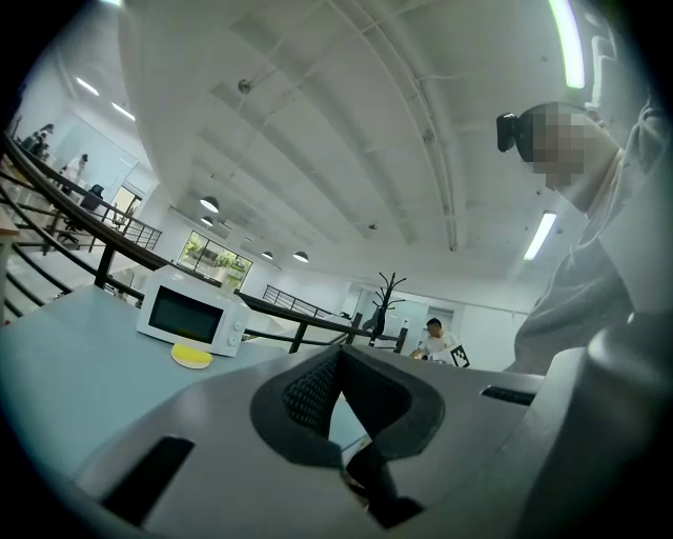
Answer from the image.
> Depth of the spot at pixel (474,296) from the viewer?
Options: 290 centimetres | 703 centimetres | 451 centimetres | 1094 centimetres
290 centimetres
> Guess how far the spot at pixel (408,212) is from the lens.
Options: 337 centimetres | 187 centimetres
337 centimetres
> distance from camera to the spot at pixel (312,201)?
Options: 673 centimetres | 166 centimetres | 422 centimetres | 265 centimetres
422 centimetres
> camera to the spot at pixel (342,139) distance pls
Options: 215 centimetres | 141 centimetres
215 centimetres
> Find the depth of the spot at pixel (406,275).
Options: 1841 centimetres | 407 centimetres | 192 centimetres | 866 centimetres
407 centimetres
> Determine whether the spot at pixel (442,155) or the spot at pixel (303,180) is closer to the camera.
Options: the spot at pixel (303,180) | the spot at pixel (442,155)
the spot at pixel (442,155)
